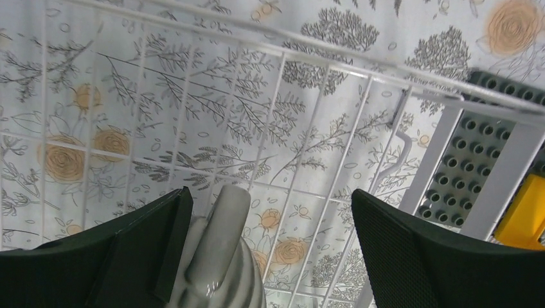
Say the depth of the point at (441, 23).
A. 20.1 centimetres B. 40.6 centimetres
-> A
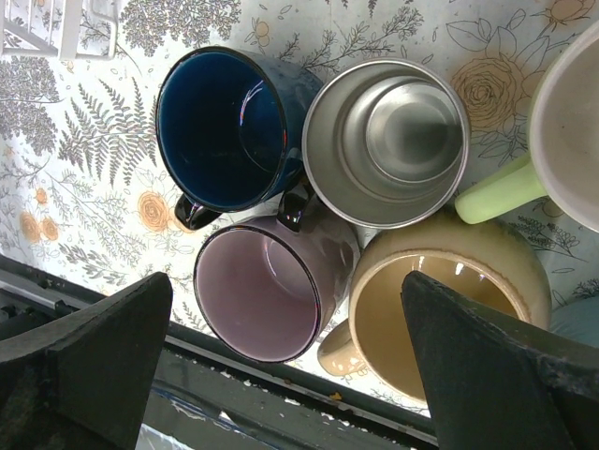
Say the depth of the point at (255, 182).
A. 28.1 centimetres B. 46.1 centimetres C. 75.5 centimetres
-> A
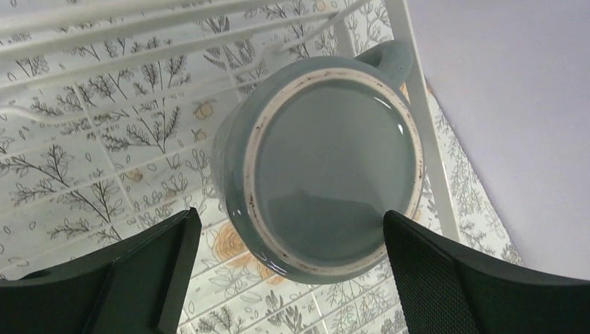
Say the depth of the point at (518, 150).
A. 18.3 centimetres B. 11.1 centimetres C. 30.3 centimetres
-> C
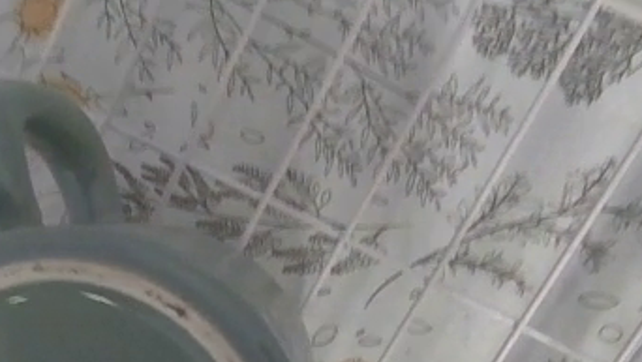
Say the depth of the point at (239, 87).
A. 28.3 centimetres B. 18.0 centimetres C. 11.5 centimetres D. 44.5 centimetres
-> A
